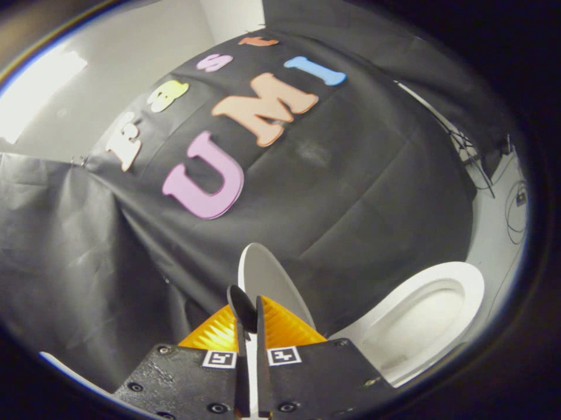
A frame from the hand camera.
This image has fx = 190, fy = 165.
- Is the gap between the camera and the point at <321, 307> smaller than 330 mm? Reply YES or NO.
- NO
- distance from the point at <192, 81> to the point at <142, 170>? Reply in plain English.
- Straight-line distance, the point at <192, 81> to the point at <142, 170>: 562 mm.
- Length of the straight line joining the point at <321, 307> and the point at <180, 242>? Reply in plain English.
- The vector from the point at <321, 307> to the point at <180, 242> has a length of 605 mm.
- I'd like the distance from the camera to the point at <192, 81>. Reply in plain English.
- The scene depth at the point at <192, 81> is 623 mm.
- how far apart the point at <336, 146> and the point at <141, 111>
Reply in plain English.
- A straight line from the point at <336, 146> to the point at <141, 111> would be 968 mm long.
- I'd like the distance from the camera to the point at <141, 111>. Reply in plain English.
- Along the camera's viewing axis, the point at <141, 111> is 646 mm out.
- Need depth of the point at <336, 146> from the camera. Reply in plain English.
- The estimated depth of the point at <336, 146> from the camera is 600 mm.
